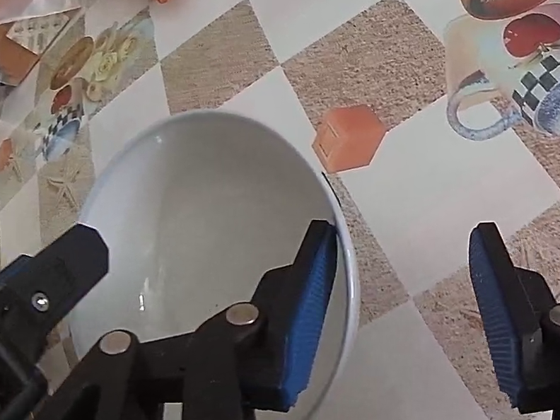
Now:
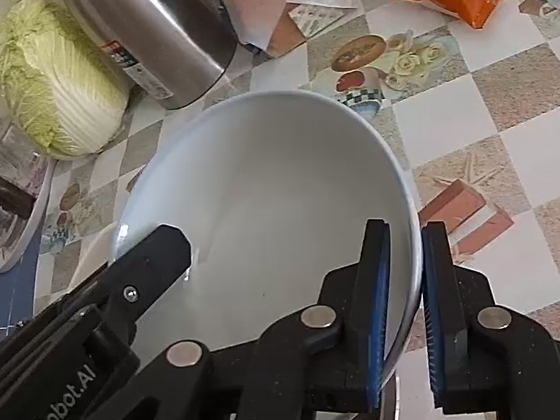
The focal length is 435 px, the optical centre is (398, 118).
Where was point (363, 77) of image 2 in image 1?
[70, 92]
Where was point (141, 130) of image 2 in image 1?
out of view
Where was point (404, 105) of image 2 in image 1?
[98, 119]
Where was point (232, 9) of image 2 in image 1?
out of view
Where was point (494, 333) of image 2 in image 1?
on the gripper
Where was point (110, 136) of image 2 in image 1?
out of view
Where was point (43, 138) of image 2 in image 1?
out of view
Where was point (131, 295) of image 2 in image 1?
on the gripper
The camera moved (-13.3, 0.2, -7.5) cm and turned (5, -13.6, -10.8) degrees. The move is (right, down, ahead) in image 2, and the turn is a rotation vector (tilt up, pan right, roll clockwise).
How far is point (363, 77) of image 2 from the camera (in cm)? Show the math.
Match in image 1: (70, 92)
Lens distortion: too large to triangulate
Estimated depth ≈ 37.0 cm
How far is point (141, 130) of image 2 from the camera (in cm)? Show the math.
Match in image 1: out of view, so can't triangulate
Estimated depth ≈ 46.0 cm
